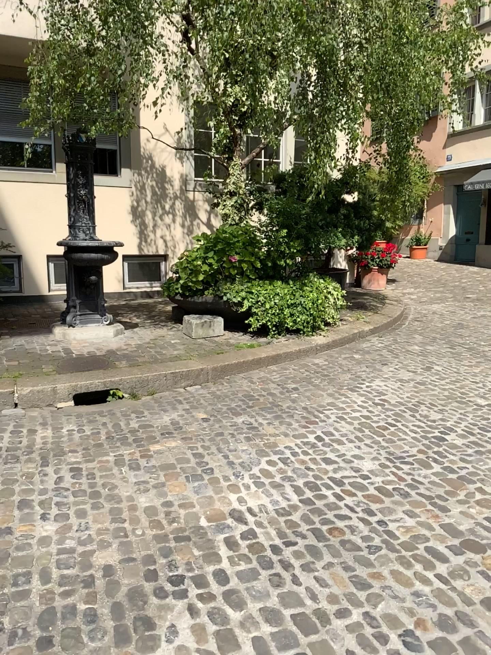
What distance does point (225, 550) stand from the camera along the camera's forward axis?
2.31m

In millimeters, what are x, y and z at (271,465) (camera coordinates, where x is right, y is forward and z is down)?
(140, 3115, 798)

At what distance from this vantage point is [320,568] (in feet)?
7.24

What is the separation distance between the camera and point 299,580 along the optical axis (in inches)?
83.9

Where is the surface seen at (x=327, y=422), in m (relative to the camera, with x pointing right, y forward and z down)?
(0.57, 3.83, 0.68)

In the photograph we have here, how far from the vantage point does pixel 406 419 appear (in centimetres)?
391

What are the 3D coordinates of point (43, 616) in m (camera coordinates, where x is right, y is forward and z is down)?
(-0.70, 1.89, 1.01)

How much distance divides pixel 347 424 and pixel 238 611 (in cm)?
199

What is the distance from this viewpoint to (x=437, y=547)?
2363mm

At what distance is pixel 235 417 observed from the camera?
12.8ft

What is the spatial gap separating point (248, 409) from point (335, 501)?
1.45 meters

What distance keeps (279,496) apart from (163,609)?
95cm

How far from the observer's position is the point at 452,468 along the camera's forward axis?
313 cm

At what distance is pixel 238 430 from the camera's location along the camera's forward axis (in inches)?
144

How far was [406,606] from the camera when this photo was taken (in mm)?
2002
